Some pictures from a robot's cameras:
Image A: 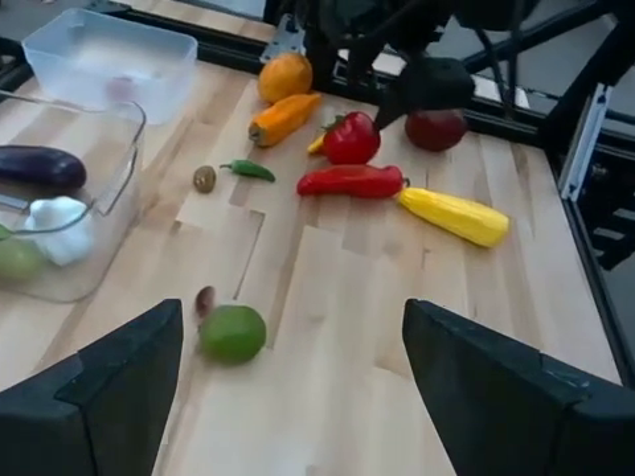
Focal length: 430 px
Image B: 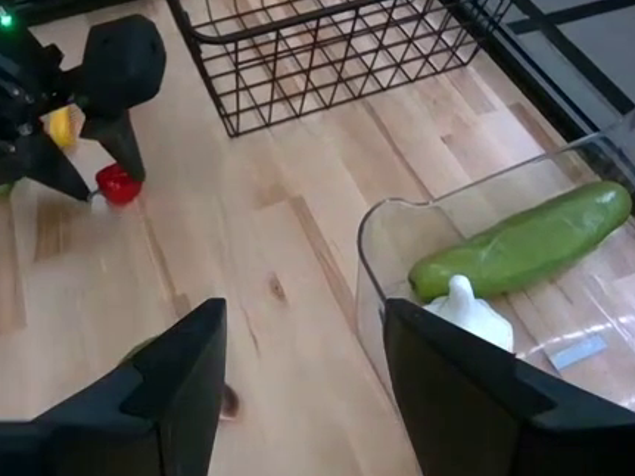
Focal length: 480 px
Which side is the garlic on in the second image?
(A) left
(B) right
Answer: B
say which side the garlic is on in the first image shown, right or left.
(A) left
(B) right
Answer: A
